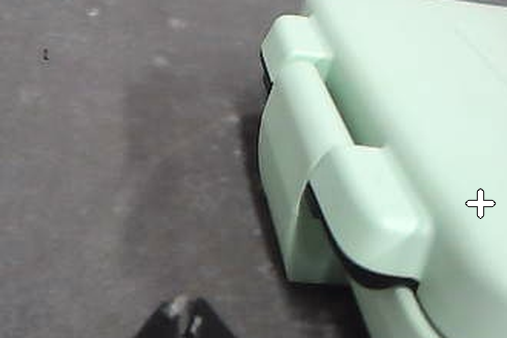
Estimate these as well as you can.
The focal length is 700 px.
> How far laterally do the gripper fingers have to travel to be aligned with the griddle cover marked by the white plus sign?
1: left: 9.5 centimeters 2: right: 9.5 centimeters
2
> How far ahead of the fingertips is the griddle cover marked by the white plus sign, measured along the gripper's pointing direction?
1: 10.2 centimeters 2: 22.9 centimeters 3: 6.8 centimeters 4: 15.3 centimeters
1
